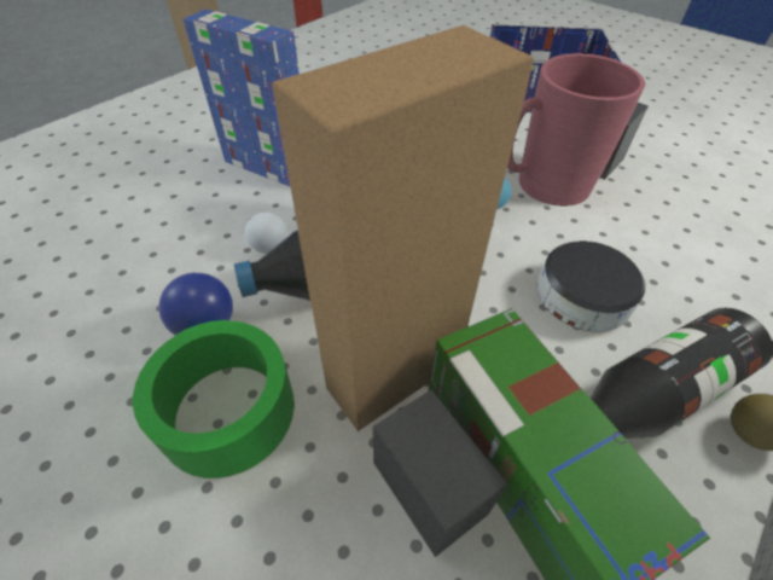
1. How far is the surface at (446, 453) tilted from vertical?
90 deg
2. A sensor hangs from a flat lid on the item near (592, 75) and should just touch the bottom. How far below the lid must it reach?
118mm
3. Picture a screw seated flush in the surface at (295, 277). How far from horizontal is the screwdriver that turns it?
26 deg
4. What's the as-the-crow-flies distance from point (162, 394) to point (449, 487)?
208mm
